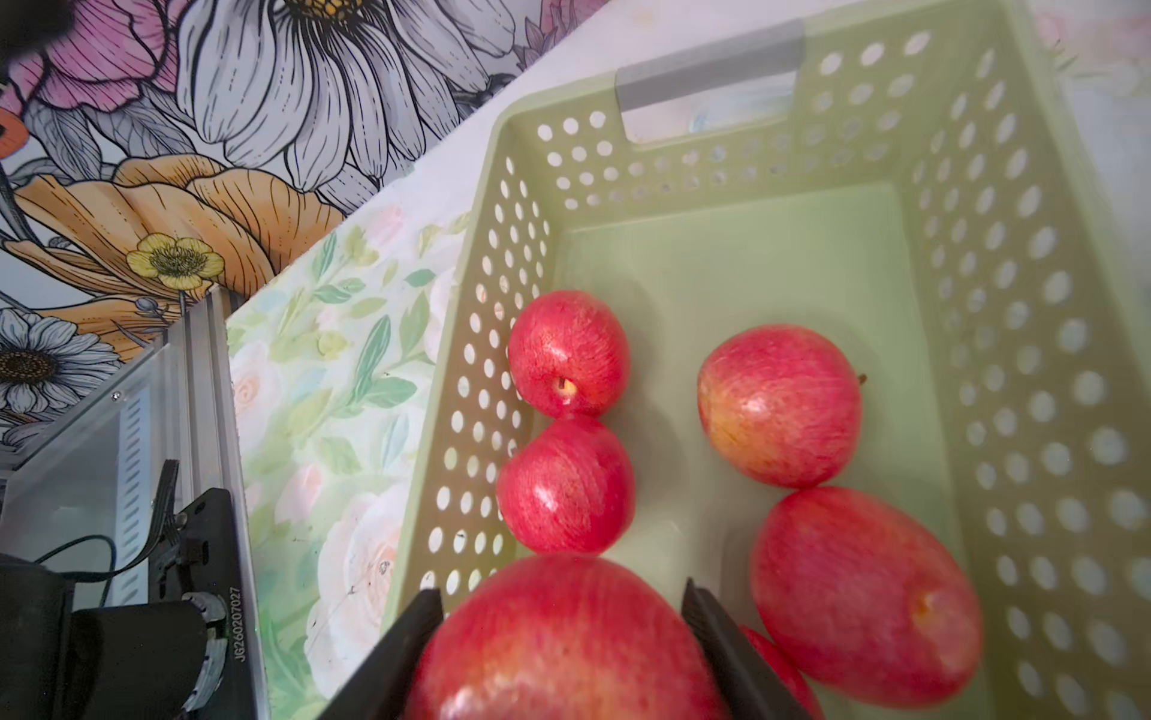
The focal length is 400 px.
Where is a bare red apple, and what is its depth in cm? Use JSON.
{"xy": [861, 591], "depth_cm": 11.8}
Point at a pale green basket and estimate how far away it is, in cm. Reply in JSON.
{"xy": [901, 218], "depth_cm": 20.2}
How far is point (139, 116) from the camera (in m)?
0.294
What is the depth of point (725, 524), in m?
0.185
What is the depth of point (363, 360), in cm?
30.9
